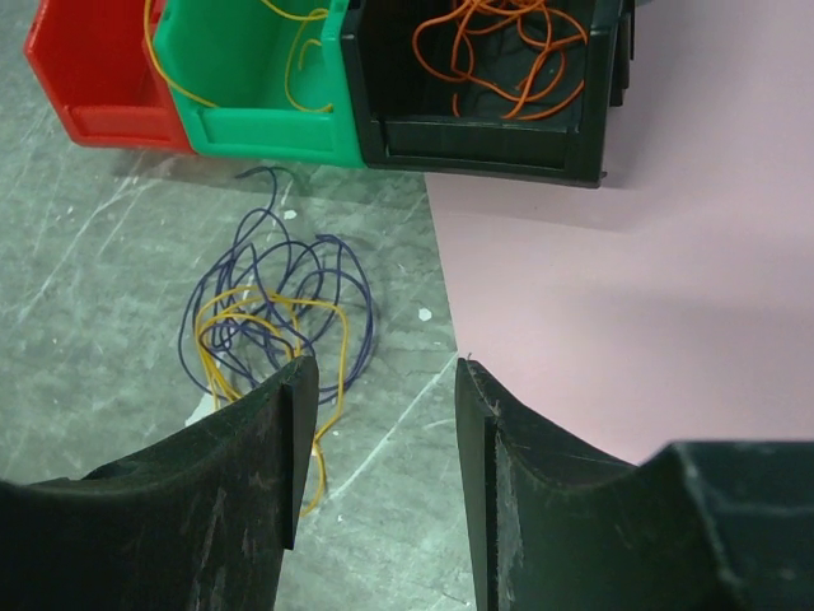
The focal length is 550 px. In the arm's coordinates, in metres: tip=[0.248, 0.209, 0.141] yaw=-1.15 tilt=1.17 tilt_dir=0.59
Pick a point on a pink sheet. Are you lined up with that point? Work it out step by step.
Pink sheet: pixel (695, 302)
Spot straight below the gripper: (498, 408)
Offset right in the picture ≈ 0.091 m
Offset up in the picture ≈ 0.044 m
Picture right, in the arm's axes = (cos(yaw), sin(yaw)) = (cos(-1.15), sin(-1.15)) = (0.408, -0.913)
Picture up, in the arm's axes = (-sin(yaw), cos(yaw)) = (0.913, 0.408)
Move = offset right · picture right + offset up · picture up = 0.091 · (0.408, -0.913) + 0.044 · (0.913, 0.408) = (0.077, -0.065) m
Target = tip + move = (0.248, 0.209) + (0.077, -0.065) = (0.325, 0.144) m
Length of the move = √(0.077² + (-0.065)²) = 0.101 m
Lined up (within 0.02 m)? 0.101 ≥ 0.02, so no
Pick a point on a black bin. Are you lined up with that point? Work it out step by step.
Black bin: pixel (413, 136)
Spot straight below the gripper: (498, 408)
Offset right in the picture ≈ -0.026 m
Offset up in the picture ≈ 0.128 m
Picture right, in the arm's axes = (cos(yaw), sin(yaw)) = (cos(-1.15), sin(-1.15)) = (0.408, -0.913)
Picture up, in the arm's axes = (-sin(yaw), cos(yaw)) = (0.913, 0.408)
Move = offset right · picture right + offset up · picture up = -0.026 · (0.408, -0.913) + 0.128 · (0.913, 0.408) = (0.106, 0.076) m
Target = tip + move = (0.248, 0.209) + (0.106, 0.076) = (0.354, 0.285) m
Length of the move = √(0.106² + 0.076²) = 0.130 m
Lined up (within 0.02 m)? 0.130 ≥ 0.02, so no
